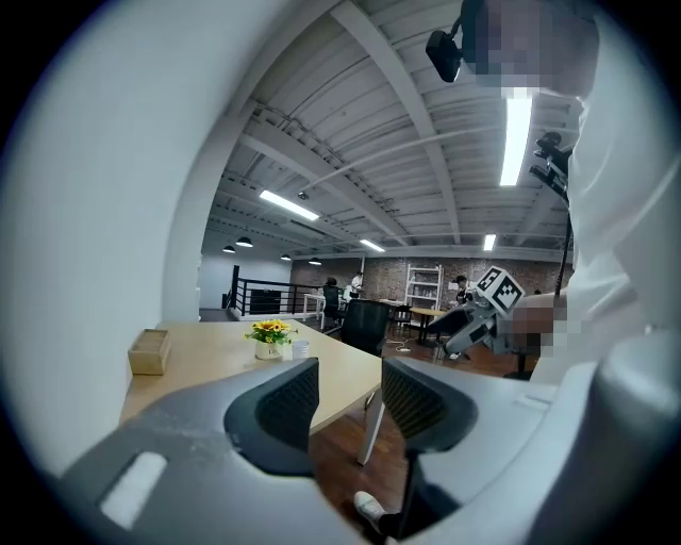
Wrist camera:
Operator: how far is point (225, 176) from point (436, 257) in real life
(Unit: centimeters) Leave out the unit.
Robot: 570.0
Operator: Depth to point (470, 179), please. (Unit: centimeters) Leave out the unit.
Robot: 185.0
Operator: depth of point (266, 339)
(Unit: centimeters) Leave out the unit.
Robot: 60.6
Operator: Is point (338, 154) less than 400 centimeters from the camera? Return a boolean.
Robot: true
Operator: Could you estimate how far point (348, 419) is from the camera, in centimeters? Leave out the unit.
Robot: 105.7
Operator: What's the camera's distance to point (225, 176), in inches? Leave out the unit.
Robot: 101.4
